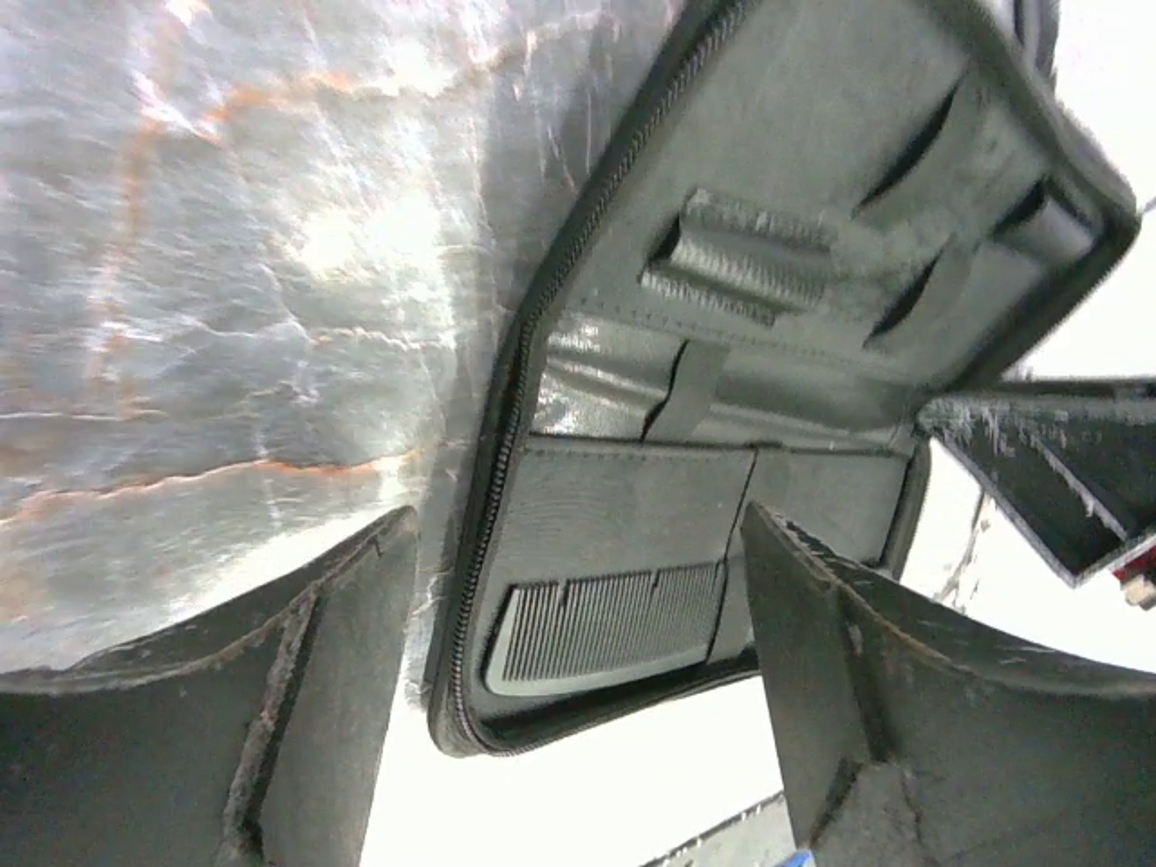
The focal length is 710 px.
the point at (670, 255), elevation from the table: 0.9 inches
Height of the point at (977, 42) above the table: 1.9 inches
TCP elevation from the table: 1.3 inches
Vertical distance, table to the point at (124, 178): 0.0 inches
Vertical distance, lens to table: 5.4 inches
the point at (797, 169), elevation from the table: 1.2 inches
